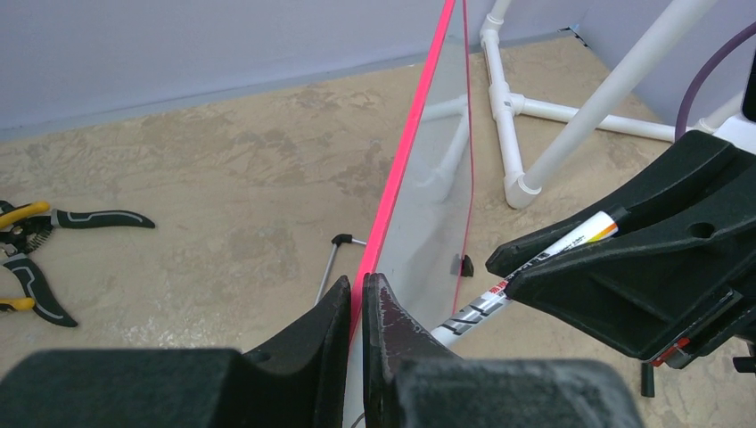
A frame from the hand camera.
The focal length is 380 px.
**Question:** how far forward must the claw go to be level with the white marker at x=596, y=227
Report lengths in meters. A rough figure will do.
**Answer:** 0.02 meters

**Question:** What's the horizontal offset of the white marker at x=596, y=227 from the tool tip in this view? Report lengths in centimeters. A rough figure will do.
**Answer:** right by 10 centimeters

